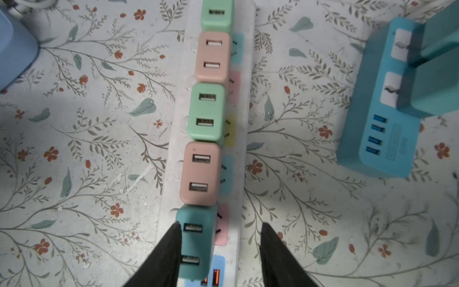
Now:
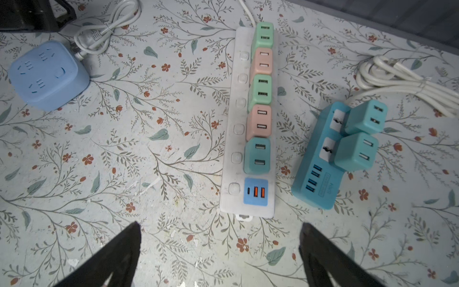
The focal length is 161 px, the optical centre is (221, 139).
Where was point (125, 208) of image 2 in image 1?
[110, 213]
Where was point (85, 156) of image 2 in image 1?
[47, 150]
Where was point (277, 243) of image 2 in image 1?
[326, 233]
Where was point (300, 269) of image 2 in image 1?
[363, 264]
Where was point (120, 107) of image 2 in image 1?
[85, 78]
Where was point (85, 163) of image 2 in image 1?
[48, 159]
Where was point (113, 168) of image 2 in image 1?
[87, 160]
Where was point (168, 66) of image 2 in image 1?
[143, 12]
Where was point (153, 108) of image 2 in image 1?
[130, 73]
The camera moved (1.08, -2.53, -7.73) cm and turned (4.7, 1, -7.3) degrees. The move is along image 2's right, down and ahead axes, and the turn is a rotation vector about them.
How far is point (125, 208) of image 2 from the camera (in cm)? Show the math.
In image 1: (110, 213)
Lens distortion: small, but non-square pixels can throw off triangulation
Depth ~ 25.0 cm
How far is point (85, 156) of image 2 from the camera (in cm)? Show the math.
In image 1: (47, 150)
Lens distortion: small
With the camera's turn undone = (47, 150) rotated by (-4.7, -1, 7.3) degrees = (39, 141)
Shift in x = 39 - 85 = -46 px
Pixels from centre = 39 - 221 = -182 px
Depth = (focal length * move right - pixels from centre * move ahead) / shift = (161 * 1.08 - (-182) * (-7.73)) / (-46) = (173.88 - 1406.86) / (-46) = -1232.98 / (-46) = 26.8 cm
